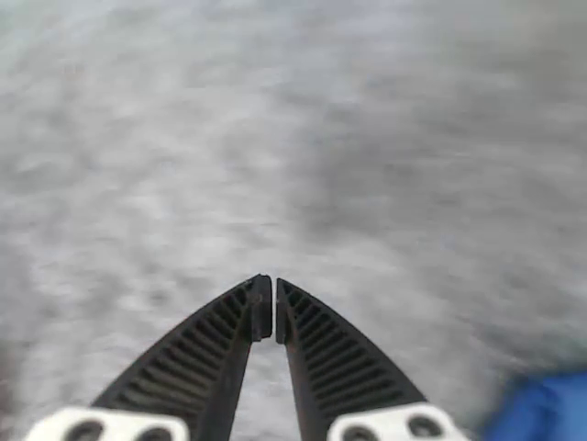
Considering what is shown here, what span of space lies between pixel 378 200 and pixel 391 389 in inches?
2.57

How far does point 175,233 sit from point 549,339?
0.471 ft

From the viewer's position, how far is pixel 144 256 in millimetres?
143

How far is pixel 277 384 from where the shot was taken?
6.52 inches

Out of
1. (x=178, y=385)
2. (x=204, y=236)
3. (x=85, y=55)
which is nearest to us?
(x=178, y=385)

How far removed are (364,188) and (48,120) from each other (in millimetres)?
100

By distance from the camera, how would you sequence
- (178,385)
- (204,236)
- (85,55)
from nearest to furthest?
(178,385) → (85,55) → (204,236)

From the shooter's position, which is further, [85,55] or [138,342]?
[138,342]

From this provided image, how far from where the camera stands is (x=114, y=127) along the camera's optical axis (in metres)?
0.13

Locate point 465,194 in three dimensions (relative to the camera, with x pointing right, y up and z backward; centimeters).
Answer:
(5.3, 0.9, -13.5)

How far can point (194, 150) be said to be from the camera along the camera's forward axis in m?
0.13

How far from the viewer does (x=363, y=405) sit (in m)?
0.08

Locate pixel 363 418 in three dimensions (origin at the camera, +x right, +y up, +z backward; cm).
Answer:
(1.1, -3.6, -7.6)

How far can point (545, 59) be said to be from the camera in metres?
0.12

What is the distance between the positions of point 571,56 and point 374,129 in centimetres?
6.0

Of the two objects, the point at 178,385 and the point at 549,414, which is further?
the point at 549,414

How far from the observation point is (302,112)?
0.13 m

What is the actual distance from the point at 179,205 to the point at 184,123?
27 millimetres

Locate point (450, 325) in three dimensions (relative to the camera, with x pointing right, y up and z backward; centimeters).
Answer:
(5.5, -3.9, -15.5)

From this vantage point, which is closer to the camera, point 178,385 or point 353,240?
point 178,385

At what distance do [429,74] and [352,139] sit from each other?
0.094 ft

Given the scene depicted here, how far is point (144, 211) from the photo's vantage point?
137 millimetres

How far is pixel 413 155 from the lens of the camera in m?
0.13
